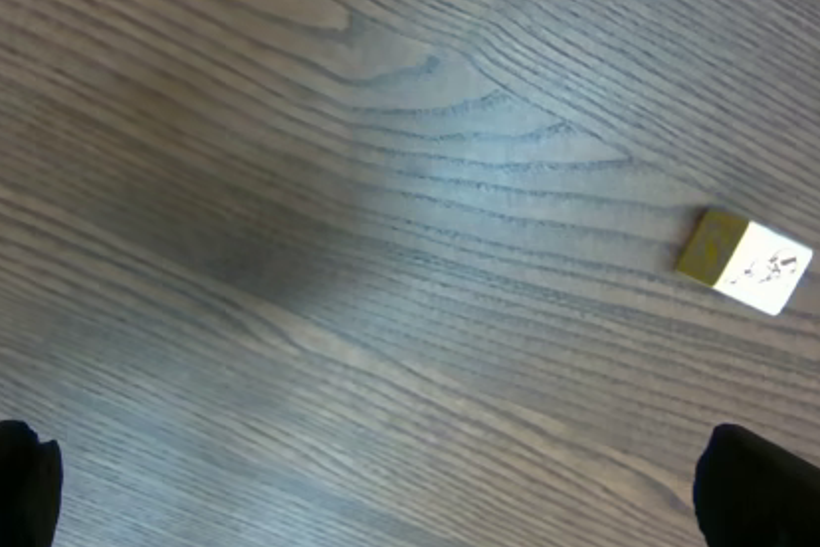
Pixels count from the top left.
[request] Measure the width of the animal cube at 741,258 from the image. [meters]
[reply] approx. 0.029 m
